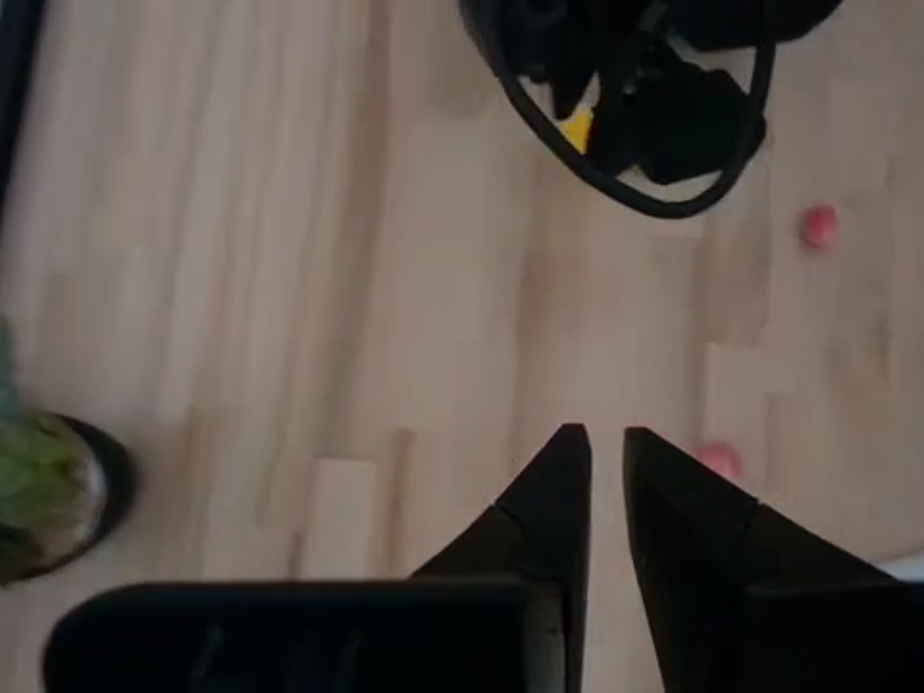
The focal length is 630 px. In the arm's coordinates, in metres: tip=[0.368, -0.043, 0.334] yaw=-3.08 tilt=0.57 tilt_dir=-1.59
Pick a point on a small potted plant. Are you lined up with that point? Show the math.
Small potted plant: pixel (29, 470)
Spot straight below the gripper: (541, 485)
Gap right in the image ≈ -0.301 m
Gap up in the image ≈ 0.009 m
Image right, in the arm's axes = (cos(yaw), sin(yaw)) = (cos(-3.08), sin(-3.08)) = (-0.998, -0.062)
Image up, in the arm's axes = (-sin(yaw), cos(yaw)) = (0.062, -0.998)
Move = gap right × image right + gap up × image up = -0.301 × (-0.998, -0.062) + 0.009 × (0.062, -0.998) = (0.301, 0.010) m
Goal = tip + move = (0.368, -0.043) + (0.301, 0.010) = (0.669, -0.033) m
Length of the move = √(0.301² + 0.010²) = 0.301 m
Lined up (within 0.02 m)? 0.301 ≥ 0.02, so no
